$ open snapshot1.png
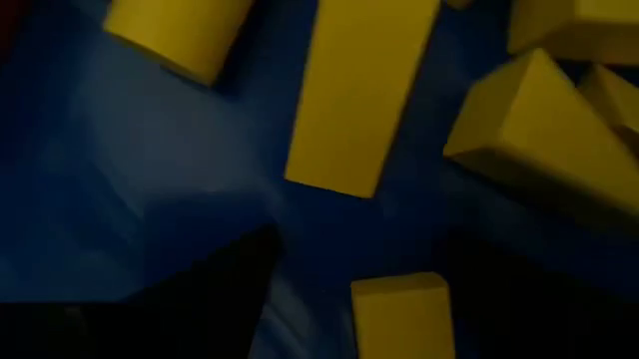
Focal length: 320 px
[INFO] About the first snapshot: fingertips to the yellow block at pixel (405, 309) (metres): right: 0.013, down: 0.010, back: 0.024
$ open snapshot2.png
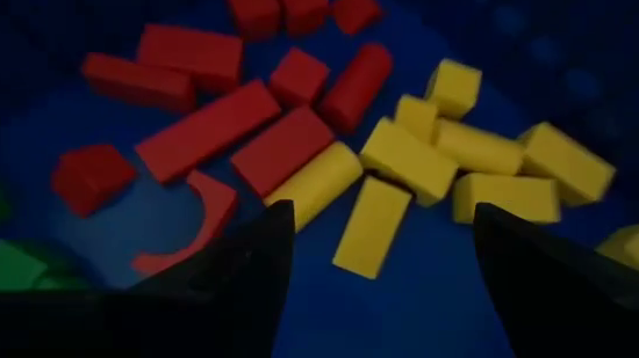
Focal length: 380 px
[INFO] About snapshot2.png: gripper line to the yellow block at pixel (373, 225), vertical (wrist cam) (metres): down: 0.072
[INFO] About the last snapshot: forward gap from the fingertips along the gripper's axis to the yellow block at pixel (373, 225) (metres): 0.111
